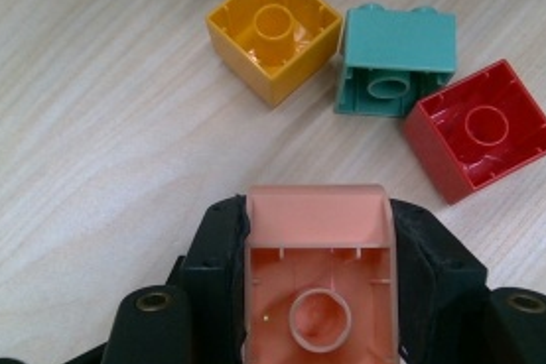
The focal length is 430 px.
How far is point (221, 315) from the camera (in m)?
0.08
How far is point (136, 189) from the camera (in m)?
0.15
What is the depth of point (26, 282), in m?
0.14
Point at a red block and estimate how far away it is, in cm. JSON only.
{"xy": [477, 128], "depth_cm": 13.3}
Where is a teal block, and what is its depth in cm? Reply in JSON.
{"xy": [397, 42], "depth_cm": 12.3}
